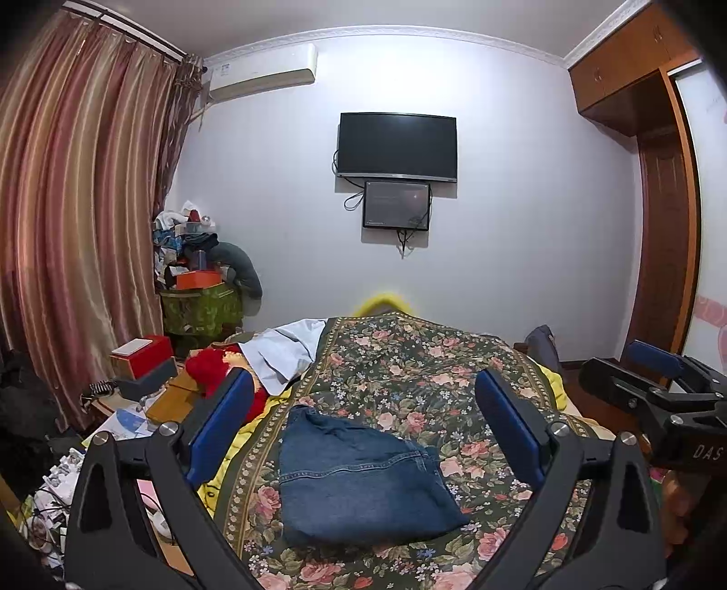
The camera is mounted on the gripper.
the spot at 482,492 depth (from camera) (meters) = 0.35
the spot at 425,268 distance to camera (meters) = 1.76
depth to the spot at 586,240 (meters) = 1.57
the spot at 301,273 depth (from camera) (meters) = 1.84
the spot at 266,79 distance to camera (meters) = 1.47
